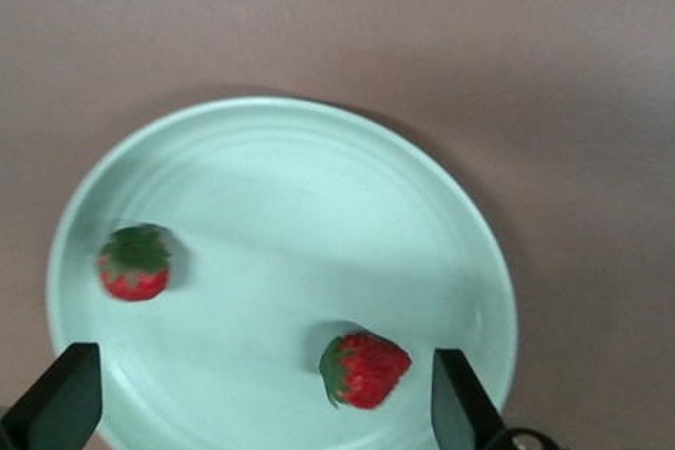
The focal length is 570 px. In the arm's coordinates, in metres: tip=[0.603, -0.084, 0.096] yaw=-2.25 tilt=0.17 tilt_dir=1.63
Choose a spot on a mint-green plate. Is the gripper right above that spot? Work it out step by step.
Mint-green plate: pixel (316, 226)
Spot straight below the gripper: (306, 259)
Gap right in the picture ≈ 0.004 m
Gap up in the picture ≈ 0.015 m
Picture right, in the arm's axes = (cos(yaw), sin(yaw)) = (cos(-2.25), sin(-2.25)) = (-0.628, -0.778)
Picture up, in the arm's axes = (-sin(yaw), cos(yaw)) = (0.778, -0.628)
Move = gap right · picture right + gap up · picture up = 0.004 · (-0.628, -0.778) + 0.015 · (0.778, -0.628) = (0.009, -0.013) m
New position = tip + move = (0.603, -0.084) + (0.009, -0.013) = (0.612, -0.097) m
Length of the move = √(0.009² + (-0.013)²) = 0.016 m
Lined up (within 0.02 m)? 0.016 < 0.02, so yes
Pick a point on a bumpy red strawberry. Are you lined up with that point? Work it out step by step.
Bumpy red strawberry: pixel (364, 364)
Spot straight below the gripper: (306, 259)
Gap right in the picture ≈ 0.027 m
Gap up in the picture ≈ -0.043 m
Picture right, in the arm's axes = (cos(yaw), sin(yaw)) = (cos(-2.25), sin(-2.25)) = (-0.628, -0.778)
Picture up, in the arm's axes = (-sin(yaw), cos(yaw)) = (0.778, -0.628)
Move = gap right · picture right + gap up · picture up = 0.027 · (-0.628, -0.778) + (-0.043) · (0.778, -0.628) = (-0.050, 0.006) m
New position = tip + move = (0.603, -0.084) + (-0.050, 0.006) = (0.553, -0.078) m
Length of the move = √((-0.050)² + 0.006²) = 0.050 m
Lined up (within 0.02 m)? 0.050 ≥ 0.02, so no
